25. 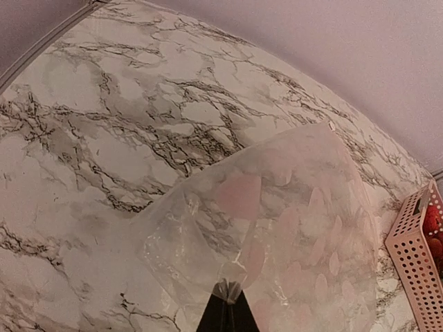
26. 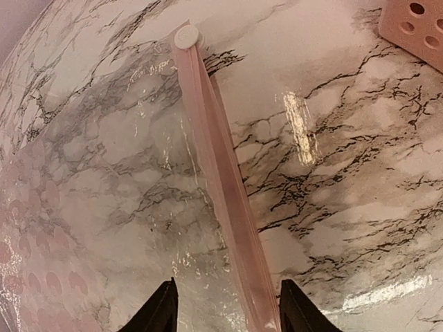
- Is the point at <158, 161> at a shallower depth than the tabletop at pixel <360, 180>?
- no
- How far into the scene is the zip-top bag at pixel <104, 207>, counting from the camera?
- about 164 millimetres
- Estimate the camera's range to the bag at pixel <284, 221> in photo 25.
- about 278 millimetres
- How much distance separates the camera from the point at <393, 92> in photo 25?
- about 463 millimetres
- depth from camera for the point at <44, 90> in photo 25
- about 222 millimetres
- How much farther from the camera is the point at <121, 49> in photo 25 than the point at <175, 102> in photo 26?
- 152 millimetres
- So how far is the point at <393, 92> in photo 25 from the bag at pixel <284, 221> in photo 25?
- about 473 millimetres
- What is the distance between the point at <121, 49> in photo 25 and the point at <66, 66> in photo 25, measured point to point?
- about 89 millimetres
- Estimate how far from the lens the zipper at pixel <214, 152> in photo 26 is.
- about 131 millimetres
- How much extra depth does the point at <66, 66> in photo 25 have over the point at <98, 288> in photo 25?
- about 78 millimetres
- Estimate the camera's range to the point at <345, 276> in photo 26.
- about 105 millimetres
